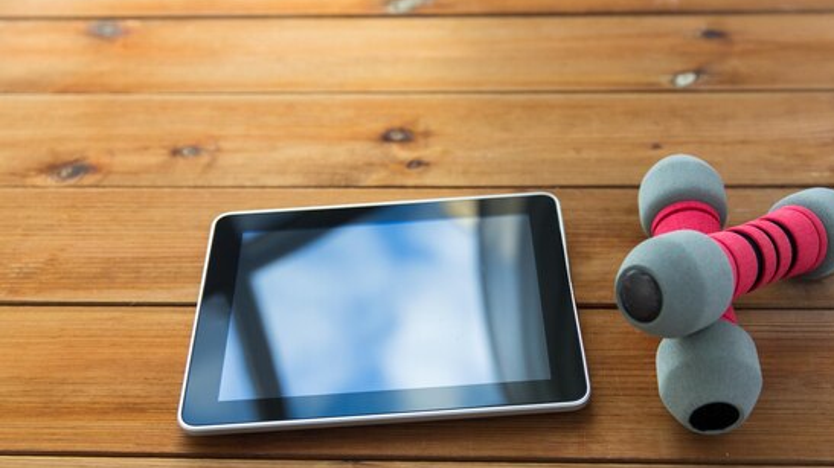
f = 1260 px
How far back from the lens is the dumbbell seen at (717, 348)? 721 millimetres
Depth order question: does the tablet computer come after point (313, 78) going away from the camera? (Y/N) N
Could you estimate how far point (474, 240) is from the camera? 830 millimetres
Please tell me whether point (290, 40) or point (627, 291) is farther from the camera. Point (290, 40)
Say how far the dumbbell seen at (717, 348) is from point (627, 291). 64 millimetres
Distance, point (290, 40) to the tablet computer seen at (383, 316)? 309 millimetres
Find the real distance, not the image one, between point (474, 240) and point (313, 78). 229 millimetres
